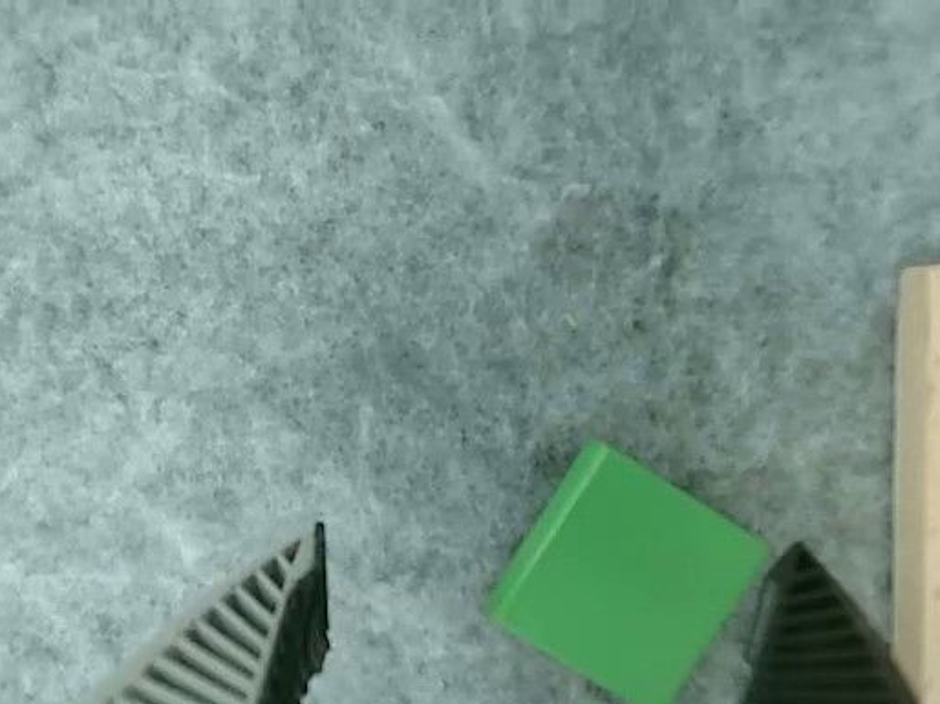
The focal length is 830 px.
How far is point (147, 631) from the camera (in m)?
0.137
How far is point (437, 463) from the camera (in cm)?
13.3
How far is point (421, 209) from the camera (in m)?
0.128
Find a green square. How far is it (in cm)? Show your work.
Position in the image: (630, 575)
Edges: (536, 522), (715, 636)
Apparent size = √((715 − 536)² + (636 − 522)²) = 212 px
True size ≈ 3.4 cm
Distance from the camera = focal length × true size ÷ apparent size = 830 × 3.4 ÷ 212 = 13.3 cm
